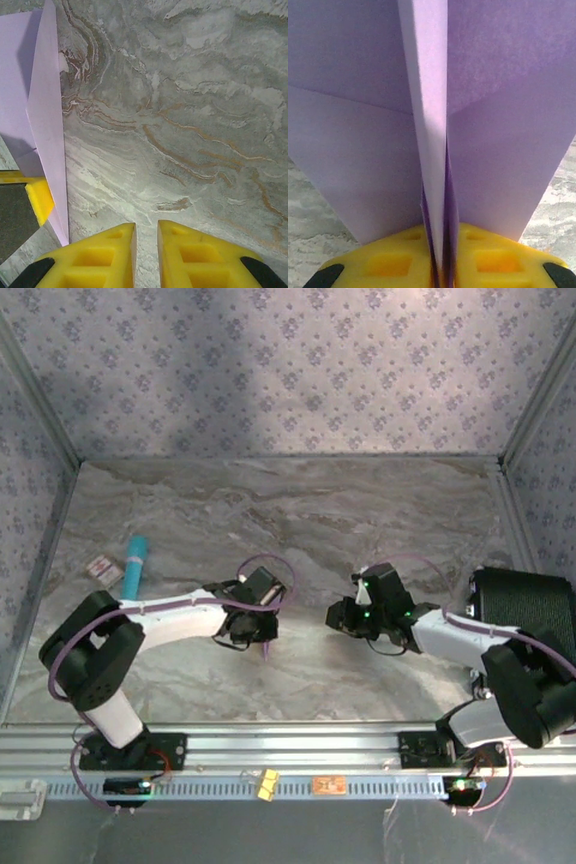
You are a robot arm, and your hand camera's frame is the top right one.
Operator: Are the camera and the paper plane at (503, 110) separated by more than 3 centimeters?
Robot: Yes.
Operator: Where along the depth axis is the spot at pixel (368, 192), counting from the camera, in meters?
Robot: Looks like 0.080 meters.
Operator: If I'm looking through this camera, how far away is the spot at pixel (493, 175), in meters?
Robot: It's roughly 0.079 meters from the lens.
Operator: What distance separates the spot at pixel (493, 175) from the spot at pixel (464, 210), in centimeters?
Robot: ~1.5 centimeters
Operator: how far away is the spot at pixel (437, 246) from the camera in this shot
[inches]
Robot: 2.7 inches.
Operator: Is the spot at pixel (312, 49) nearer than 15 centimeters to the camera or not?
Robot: Yes.
